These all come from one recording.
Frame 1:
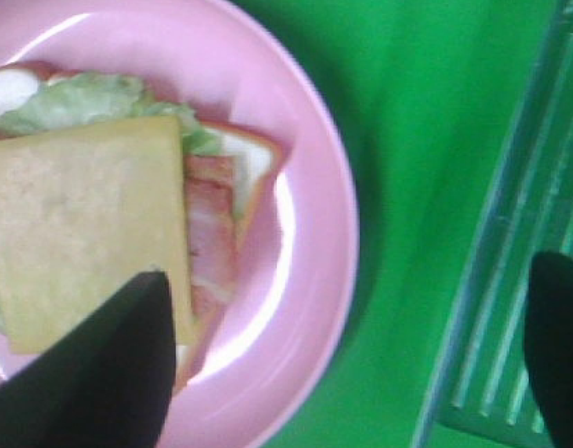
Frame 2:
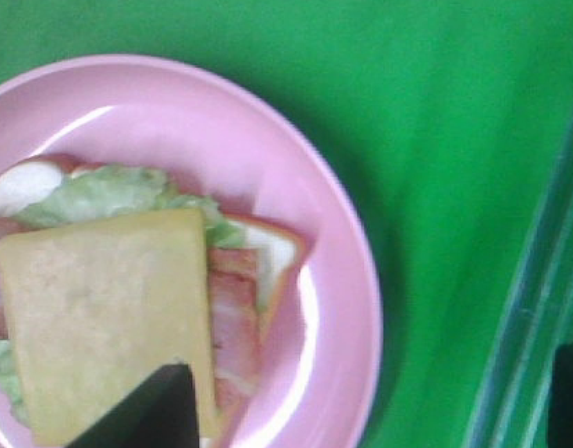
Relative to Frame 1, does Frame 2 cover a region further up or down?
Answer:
up
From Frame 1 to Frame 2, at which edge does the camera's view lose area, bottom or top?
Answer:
bottom
